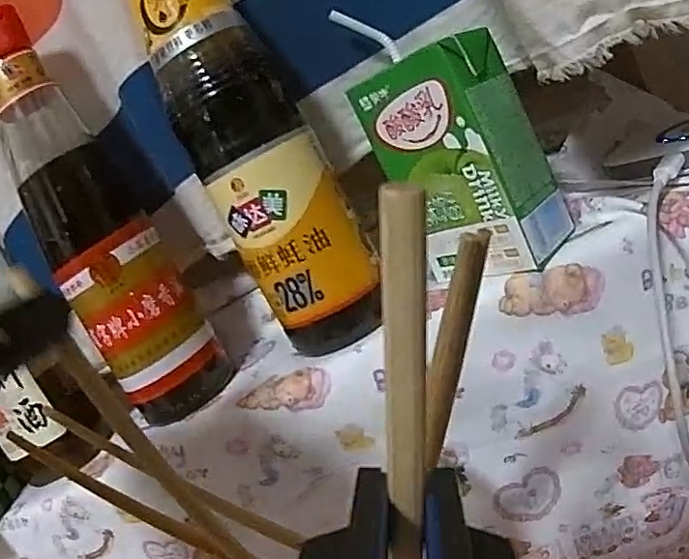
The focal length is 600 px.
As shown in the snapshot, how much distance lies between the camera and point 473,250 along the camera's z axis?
14.8 cm

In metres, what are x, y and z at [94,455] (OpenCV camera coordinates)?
(-0.154, 0.102, 0.325)

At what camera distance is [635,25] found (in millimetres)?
180

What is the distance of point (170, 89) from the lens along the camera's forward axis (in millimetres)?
262

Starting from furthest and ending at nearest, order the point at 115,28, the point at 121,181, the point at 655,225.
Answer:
1. the point at 121,181
2. the point at 115,28
3. the point at 655,225

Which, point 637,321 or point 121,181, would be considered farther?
point 121,181

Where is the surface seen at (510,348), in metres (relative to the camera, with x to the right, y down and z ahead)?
(0.073, 0.030, 0.255)

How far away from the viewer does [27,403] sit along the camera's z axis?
1.011ft

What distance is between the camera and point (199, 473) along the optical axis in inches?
11.04

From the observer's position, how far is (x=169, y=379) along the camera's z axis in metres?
0.30

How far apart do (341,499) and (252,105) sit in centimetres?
19.0

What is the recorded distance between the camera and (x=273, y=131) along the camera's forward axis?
259 mm

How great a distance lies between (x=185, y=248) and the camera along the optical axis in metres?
0.37

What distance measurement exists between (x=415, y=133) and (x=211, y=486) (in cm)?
19.8

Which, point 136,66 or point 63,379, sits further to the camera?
point 63,379

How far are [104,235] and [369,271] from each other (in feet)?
0.45

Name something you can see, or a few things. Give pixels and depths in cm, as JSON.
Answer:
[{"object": "green drink carton", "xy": [467, 153], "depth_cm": 24.5}]

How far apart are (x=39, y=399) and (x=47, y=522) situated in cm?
7.2
